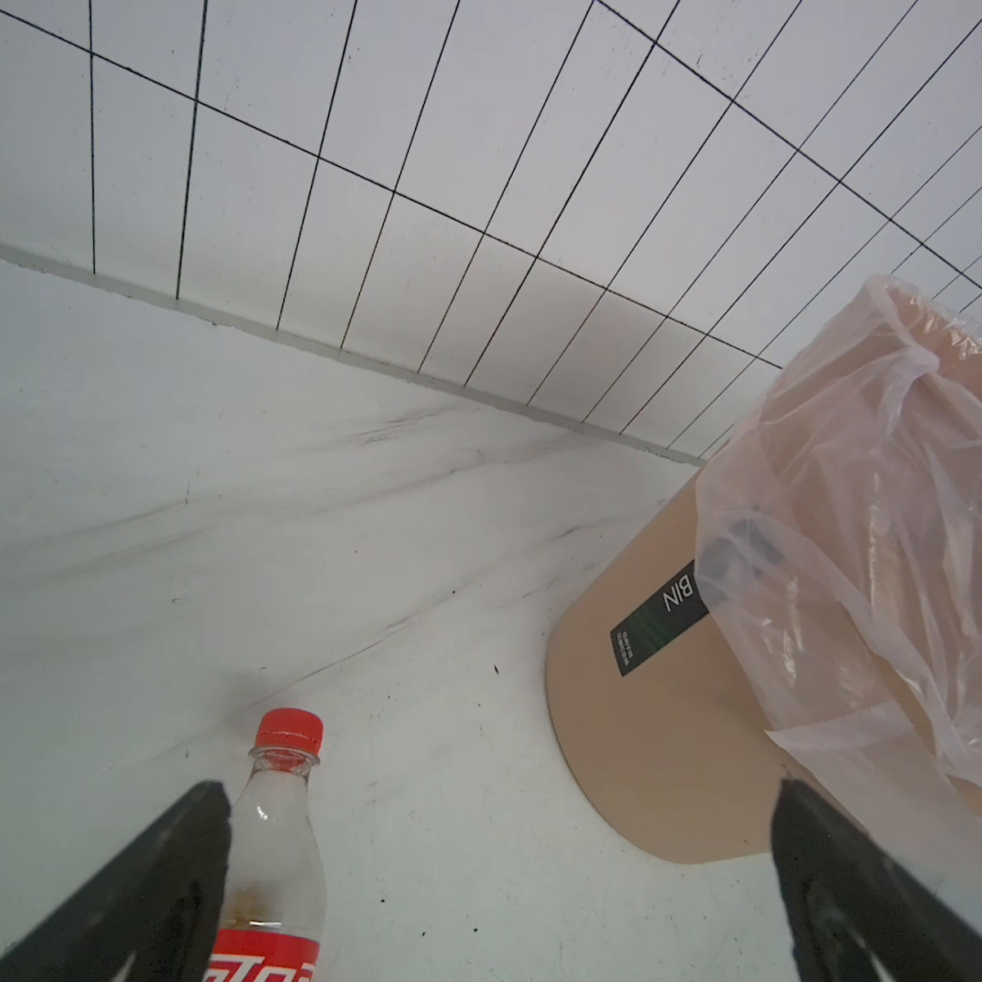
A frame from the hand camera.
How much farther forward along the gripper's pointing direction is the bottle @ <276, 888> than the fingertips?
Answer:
2.5 inches
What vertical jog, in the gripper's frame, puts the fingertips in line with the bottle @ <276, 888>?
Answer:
Down 5.5 inches
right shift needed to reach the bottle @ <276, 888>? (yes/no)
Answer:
No
